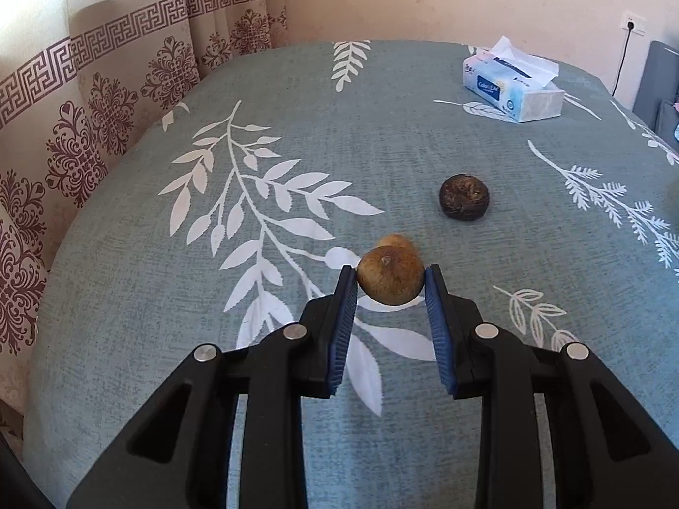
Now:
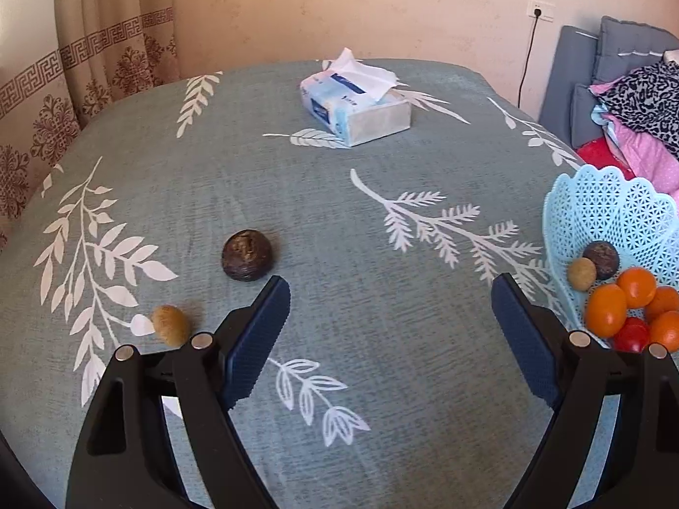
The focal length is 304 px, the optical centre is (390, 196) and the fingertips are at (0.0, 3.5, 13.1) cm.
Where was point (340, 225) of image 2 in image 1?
[534, 183]
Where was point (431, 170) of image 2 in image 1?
[588, 152]
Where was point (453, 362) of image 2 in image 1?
[632, 297]
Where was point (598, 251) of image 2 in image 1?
out of view
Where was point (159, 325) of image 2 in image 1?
[398, 252]
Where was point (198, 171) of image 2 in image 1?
[380, 121]
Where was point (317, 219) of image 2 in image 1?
[512, 176]
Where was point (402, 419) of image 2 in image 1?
[606, 340]
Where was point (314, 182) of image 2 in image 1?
[501, 145]
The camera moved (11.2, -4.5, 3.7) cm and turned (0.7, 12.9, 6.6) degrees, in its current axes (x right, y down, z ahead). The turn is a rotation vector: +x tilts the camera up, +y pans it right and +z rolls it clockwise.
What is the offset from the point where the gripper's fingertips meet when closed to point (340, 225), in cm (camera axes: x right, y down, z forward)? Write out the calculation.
Same point in image 1: (534, 183)
Lens distortion: too large to triangulate
Estimated depth ≈ 25.1 cm
Right of the camera = (x − centre x) × depth ÷ focal length = (340 − 390) × 25.1 ÷ 304 = -4.1 cm
Down from the camera = (y − centre y) × depth ÷ focal length = (225 − 196) × 25.1 ÷ 304 = 2.4 cm
Offset = (right, down, depth) − fingertips = (-4.1, 2.4, 25.1) − (0.0, 3.5, 13.1) = (-4.1, -1.1, 12.0) cm
If I closed now, would that point be between the fingertips? no
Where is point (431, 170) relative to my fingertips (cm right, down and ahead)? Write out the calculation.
Same point in image 1: (588, 152)
Lens distortion: too large to triangulate
Estimated depth ≈ 31.8 cm
Right of the camera = (x − centre x) × depth ÷ focal length = (431 − 390) × 31.8 ÷ 304 = 4.3 cm
Down from the camera = (y − centre y) × depth ÷ focal length = (170 − 196) × 31.8 ÷ 304 = -2.7 cm
Offset = (right, down, depth) − fingertips = (4.3, -2.7, 31.8) − (0.0, 3.5, 13.1) = (4.3, -6.2, 18.7) cm
If I closed now, would that point be between the fingertips? no
